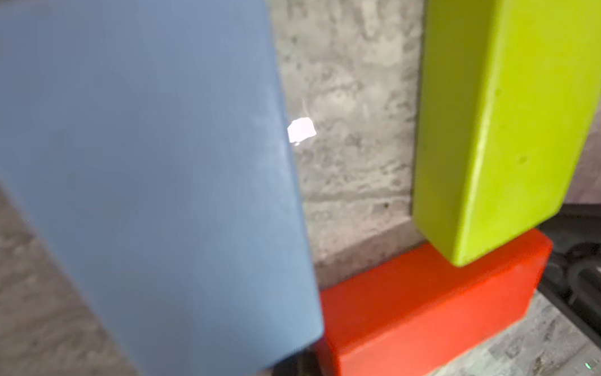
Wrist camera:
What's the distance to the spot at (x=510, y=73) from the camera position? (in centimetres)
about 5.5 centimetres

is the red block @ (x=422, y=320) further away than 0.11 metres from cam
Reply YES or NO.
NO

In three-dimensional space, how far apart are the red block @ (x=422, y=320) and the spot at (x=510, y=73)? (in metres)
about 0.052 metres

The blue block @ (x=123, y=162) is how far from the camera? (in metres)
about 0.038 metres

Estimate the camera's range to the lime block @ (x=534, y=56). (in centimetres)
about 5.5 centimetres

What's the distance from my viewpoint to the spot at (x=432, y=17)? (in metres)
about 0.059 metres

